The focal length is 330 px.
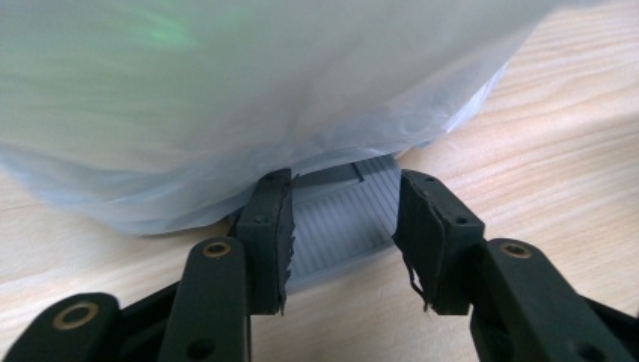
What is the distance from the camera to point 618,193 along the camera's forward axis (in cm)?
16.2

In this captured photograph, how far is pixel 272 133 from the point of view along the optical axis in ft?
0.290

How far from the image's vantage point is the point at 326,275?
10.3 centimetres

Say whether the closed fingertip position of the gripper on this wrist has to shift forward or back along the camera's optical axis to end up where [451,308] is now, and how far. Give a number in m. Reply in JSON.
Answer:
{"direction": "back", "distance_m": 0.039}

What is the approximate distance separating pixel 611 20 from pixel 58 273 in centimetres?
44.2

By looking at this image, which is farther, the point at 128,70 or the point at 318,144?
the point at 318,144

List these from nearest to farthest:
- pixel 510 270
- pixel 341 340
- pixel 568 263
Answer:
pixel 510 270, pixel 341 340, pixel 568 263

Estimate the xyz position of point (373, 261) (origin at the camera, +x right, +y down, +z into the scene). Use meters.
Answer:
(0.018, 0.027, 0.109)

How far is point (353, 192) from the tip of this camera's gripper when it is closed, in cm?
1.0

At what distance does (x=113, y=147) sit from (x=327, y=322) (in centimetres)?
8.2

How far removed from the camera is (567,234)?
0.142 metres

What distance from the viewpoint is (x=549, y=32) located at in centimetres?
26.9

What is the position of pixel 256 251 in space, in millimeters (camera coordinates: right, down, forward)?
(-14, 15, 71)

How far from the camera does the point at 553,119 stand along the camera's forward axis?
0.193m

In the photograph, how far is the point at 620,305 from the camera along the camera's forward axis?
0.121 m

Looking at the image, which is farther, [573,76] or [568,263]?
[573,76]

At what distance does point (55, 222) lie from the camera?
0.119 metres

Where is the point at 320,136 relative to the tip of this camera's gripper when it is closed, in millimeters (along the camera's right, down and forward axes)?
(-9, -21, -13)

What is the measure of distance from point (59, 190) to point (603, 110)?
0.279 meters

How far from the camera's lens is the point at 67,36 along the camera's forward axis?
0.199ft

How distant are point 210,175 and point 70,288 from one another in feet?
0.213

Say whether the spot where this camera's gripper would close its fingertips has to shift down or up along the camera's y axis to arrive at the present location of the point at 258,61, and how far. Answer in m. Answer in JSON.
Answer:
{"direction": "up", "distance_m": 0.037}

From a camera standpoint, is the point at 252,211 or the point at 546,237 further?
the point at 546,237

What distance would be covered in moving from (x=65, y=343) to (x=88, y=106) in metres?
0.046

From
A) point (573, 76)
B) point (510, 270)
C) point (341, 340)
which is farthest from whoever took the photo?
point (573, 76)

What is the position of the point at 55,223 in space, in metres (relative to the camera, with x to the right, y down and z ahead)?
(-0.097, 0.016, 0.119)
